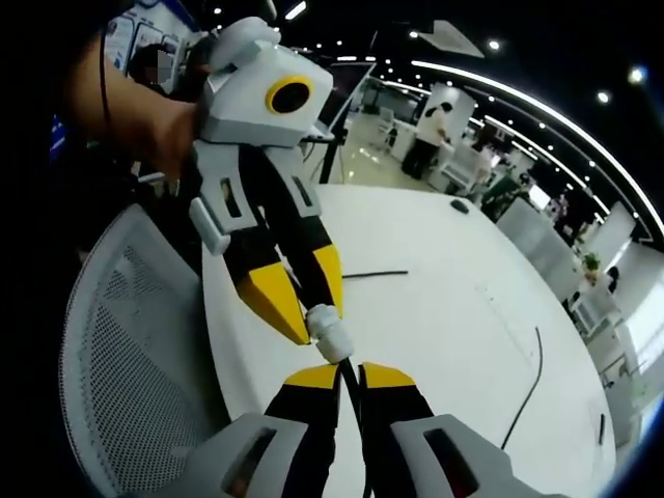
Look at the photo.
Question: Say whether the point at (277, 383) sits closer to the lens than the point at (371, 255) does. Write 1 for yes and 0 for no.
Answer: 1

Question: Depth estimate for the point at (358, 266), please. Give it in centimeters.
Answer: 42.2

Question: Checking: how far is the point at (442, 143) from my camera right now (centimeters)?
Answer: 287.9

